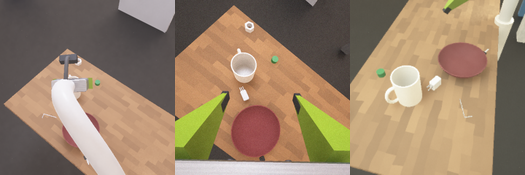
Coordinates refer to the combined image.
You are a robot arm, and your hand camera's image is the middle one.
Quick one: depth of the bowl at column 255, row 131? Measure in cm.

Roughly 41.1 cm.

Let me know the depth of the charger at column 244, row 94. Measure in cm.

Roughly 39.4 cm.

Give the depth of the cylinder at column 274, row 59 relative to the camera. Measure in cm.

Roughly 45.4 cm.

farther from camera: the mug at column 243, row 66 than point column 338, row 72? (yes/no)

No.

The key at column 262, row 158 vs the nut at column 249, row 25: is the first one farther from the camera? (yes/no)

No.

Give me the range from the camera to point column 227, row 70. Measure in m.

Roughly 0.431 m.

